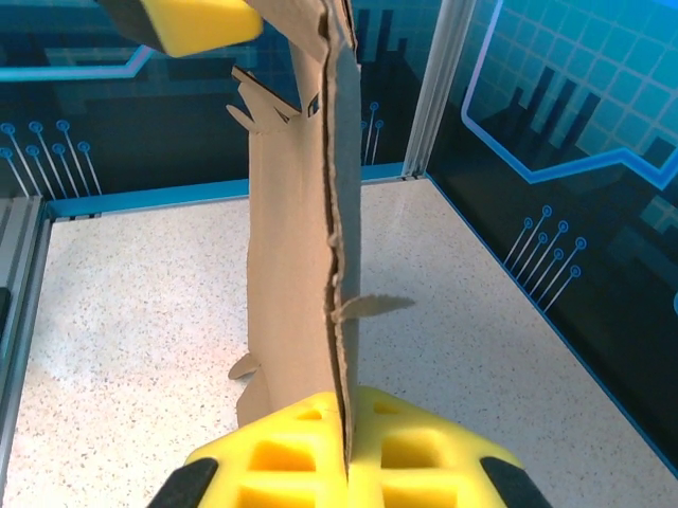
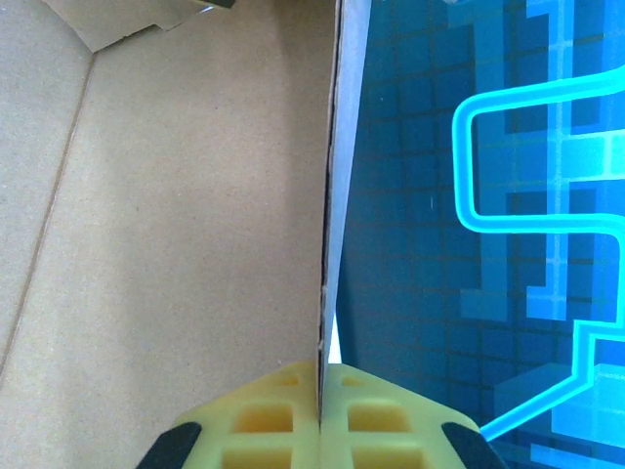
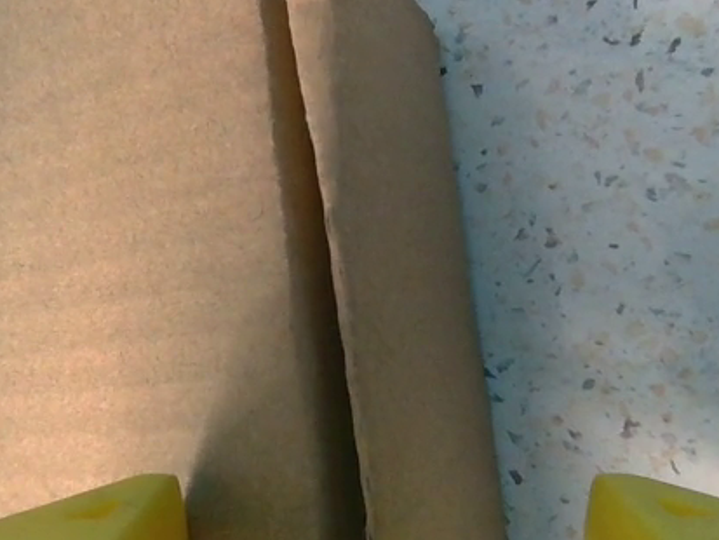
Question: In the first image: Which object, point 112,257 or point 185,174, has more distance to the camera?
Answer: point 185,174

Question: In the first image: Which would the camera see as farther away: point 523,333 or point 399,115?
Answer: point 399,115

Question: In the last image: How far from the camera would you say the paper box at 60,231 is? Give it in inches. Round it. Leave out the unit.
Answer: 4

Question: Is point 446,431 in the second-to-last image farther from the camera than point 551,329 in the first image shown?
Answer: no

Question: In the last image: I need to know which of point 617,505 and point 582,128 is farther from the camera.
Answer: point 582,128

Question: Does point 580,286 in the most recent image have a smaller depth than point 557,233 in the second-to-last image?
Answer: yes

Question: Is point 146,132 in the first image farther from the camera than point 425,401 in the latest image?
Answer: yes

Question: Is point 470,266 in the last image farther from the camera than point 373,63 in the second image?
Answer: no

